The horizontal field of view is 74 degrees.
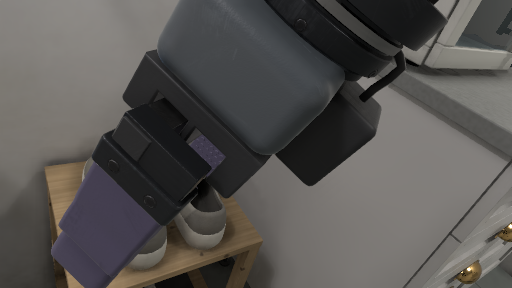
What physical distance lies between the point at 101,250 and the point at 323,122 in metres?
0.09

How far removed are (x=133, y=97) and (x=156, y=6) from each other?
610mm

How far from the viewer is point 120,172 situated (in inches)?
3.98

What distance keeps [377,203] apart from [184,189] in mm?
569

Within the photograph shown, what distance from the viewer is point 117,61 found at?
2.199 feet

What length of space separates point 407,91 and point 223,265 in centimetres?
92.4

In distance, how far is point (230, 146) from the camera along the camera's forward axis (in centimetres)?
10.2

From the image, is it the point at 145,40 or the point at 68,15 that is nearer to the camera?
the point at 68,15

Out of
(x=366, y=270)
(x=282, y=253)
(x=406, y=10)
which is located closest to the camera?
(x=406, y=10)

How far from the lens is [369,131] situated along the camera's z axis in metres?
0.12

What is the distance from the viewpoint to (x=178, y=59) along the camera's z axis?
0.10 meters

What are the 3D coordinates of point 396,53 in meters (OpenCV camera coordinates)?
(0.046, -0.030, 0.112)

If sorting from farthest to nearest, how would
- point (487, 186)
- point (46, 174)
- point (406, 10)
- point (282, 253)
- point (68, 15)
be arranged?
point (282, 253)
point (46, 174)
point (68, 15)
point (487, 186)
point (406, 10)

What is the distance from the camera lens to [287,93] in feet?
0.29

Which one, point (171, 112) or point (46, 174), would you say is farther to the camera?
point (46, 174)

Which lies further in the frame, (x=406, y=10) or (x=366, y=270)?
(x=366, y=270)

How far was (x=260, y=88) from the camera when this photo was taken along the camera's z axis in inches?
3.54

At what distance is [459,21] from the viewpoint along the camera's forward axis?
0.49 metres

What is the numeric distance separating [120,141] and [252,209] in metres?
0.87

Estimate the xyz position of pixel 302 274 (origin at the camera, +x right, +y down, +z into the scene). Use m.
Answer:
(0.109, 0.306, 0.800)

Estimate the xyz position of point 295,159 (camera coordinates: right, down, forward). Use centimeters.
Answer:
(1.5, 0.6, 13.1)

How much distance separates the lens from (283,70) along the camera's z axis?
0.283 feet

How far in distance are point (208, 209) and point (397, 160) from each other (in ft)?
1.23
